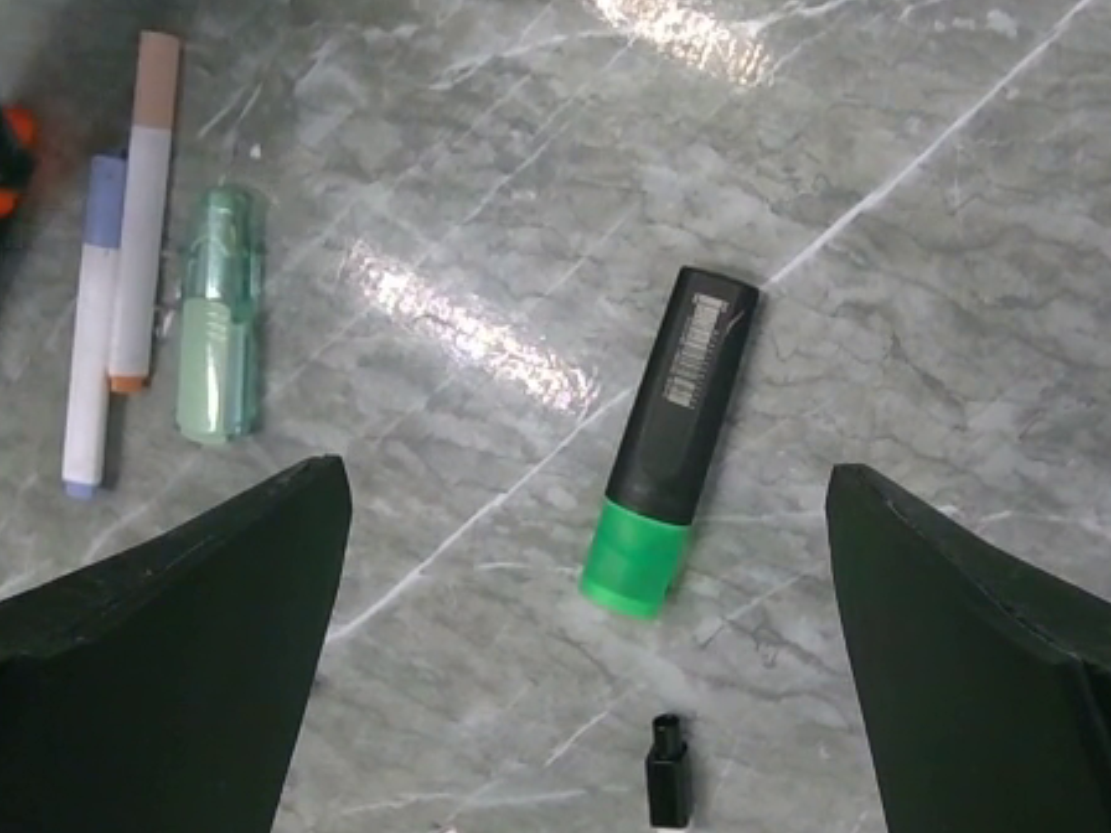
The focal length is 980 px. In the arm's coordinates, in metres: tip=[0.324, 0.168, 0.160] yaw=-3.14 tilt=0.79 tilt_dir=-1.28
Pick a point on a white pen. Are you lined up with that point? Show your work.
White pen: at (159, 50)
Going straight down, the gripper lands at: (733, 368)
Gap right in the picture ≈ -0.191 m
Gap up in the picture ≈ 0.097 m
Picture right, in the arm's axes = (cos(yaw), sin(yaw)) = (cos(-3.14), sin(-3.14)) = (-1.000, -0.002)
Picture up, in the arm's axes = (-sin(yaw), cos(yaw)) = (0.002, -1.000)
Move = gap right × picture right + gap up × picture up = -0.191 × (-1.000, -0.002) + 0.097 × (0.002, -1.000) = (0.191, -0.097) m
Goal = tip + move = (0.324, 0.168) + (0.191, -0.097) = (0.515, 0.071) m
Distance to move = √(0.191² + (-0.097)²) = 0.214 m
Lined up (within 0.02 m)? 0.214 ≥ 0.02, so no
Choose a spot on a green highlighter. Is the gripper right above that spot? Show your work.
Green highlighter: at (693, 365)
Going straight down, the gripper lands at: (733, 368)
Gap right in the picture ≈ -0.012 m
Gap up in the picture ≈ 0.001 m
Picture right, in the arm's axes = (cos(yaw), sin(yaw)) = (cos(-3.14), sin(-3.14)) = (-1.000, -0.002)
Picture up, in the arm's axes = (-sin(yaw), cos(yaw)) = (0.002, -1.000)
Move = gap right × picture right + gap up × picture up = -0.012 × (-1.000, -0.002) + 0.001 × (0.002, -1.000) = (0.012, -0.001) m
Goal = tip + move = (0.324, 0.168) + (0.012, -0.001) = (0.336, 0.167) m
Distance to move = √(0.012² + (-0.001)²) = 0.012 m
Lined up (within 0.02 m)? 0.012 < 0.02, so yes
